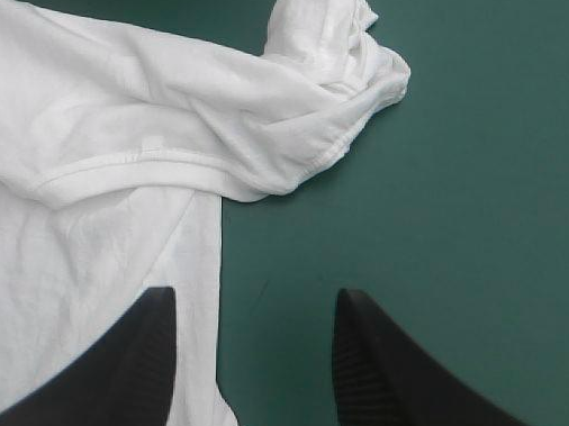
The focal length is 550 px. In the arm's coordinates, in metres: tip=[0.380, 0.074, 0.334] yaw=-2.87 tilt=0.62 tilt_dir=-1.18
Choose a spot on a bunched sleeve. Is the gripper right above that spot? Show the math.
Bunched sleeve: at (328, 17)
Going straight down, the gripper lands at: (278, 325)
Gap right in the picture ≈ 0.034 m
Gap up in the picture ≈ 0.202 m
Picture right, in the arm's axes = (cos(yaw), sin(yaw)) = (cos(-2.87), sin(-2.87)) = (-0.963, -0.268)
Picture up, in the arm's axes = (-sin(yaw), cos(yaw)) = (0.268, -0.963)
Move = gap right × picture right + gap up × picture up = 0.034 × (-0.963, -0.268) + 0.202 × (0.268, -0.963) = (0.021, -0.204) m
New position = tip + move = (0.380, 0.074) + (0.021, -0.204) = (0.401, -0.130) m
Length of the move = √(0.021² + (-0.204)²) = 0.205 m
Lined up (within 0.02 m)? 0.205 ≥ 0.02, so no
